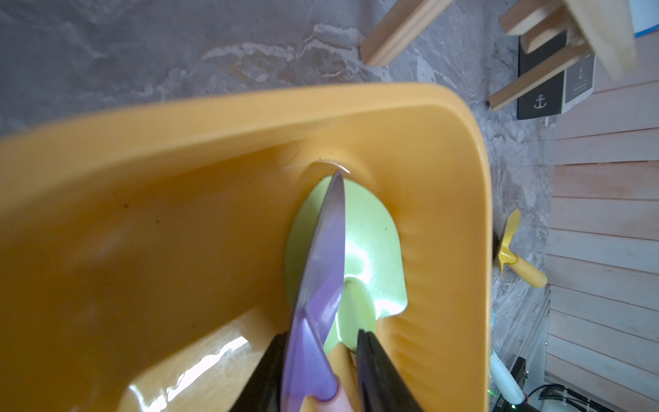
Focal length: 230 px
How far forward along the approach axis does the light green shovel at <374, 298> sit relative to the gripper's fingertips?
4 centimeters
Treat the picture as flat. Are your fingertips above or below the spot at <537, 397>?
above
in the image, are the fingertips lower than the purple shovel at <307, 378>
no
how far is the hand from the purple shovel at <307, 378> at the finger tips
2 centimeters
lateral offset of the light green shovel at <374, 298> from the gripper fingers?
3 centimeters right
